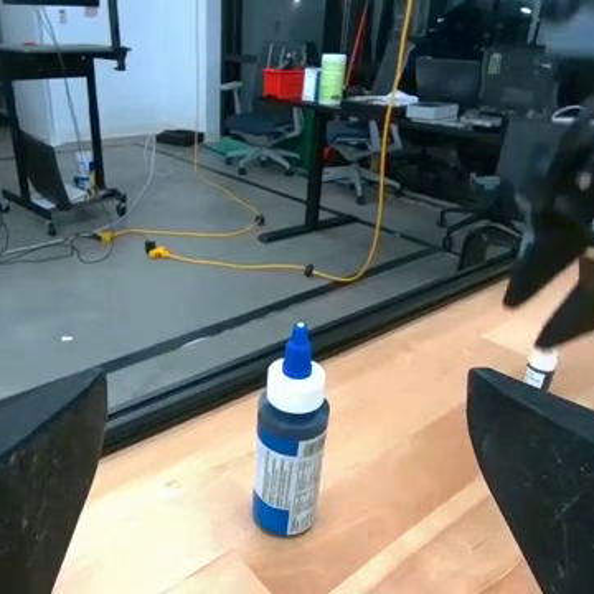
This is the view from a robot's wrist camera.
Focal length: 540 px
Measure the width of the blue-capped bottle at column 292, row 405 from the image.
Roughly 3.2 centimetres
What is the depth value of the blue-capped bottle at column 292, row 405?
Roughly 24.4 centimetres
